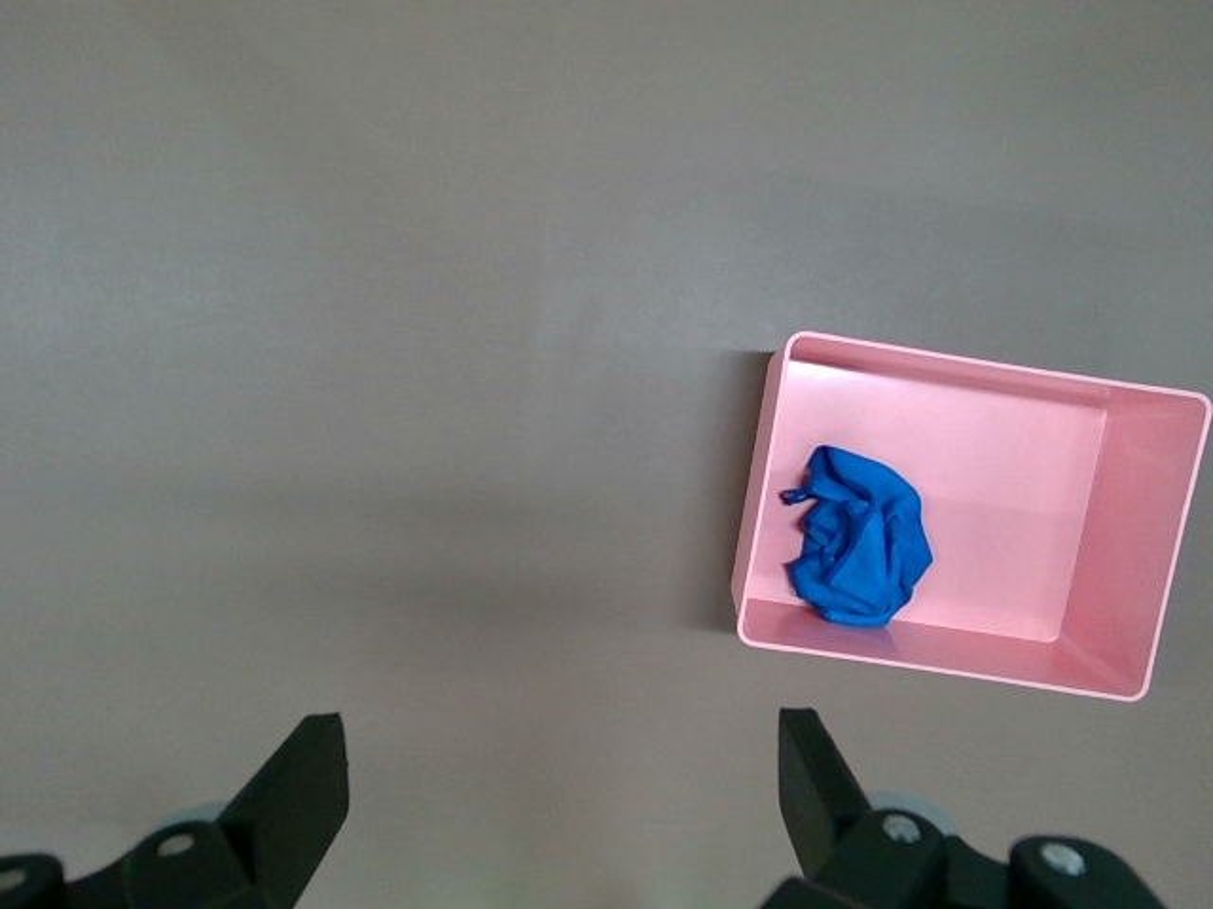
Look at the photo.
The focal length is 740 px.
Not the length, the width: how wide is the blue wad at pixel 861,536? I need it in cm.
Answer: approximately 13.4 cm
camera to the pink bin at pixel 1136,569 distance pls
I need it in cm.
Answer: approximately 58.4 cm
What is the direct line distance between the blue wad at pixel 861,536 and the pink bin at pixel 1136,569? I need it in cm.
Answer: approximately 21.6 cm
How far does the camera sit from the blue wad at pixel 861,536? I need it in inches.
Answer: approximately 24.1 in
